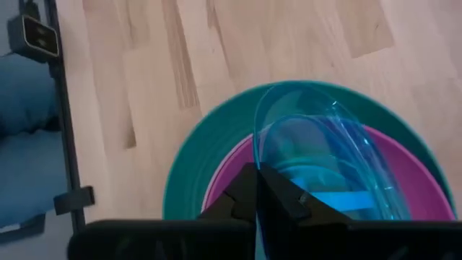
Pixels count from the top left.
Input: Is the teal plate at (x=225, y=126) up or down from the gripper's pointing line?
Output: down
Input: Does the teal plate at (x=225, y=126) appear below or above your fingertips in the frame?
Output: above
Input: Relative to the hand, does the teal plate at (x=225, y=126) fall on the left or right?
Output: left
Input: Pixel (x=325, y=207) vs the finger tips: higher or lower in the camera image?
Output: lower
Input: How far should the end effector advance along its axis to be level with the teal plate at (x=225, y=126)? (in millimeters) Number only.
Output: 121
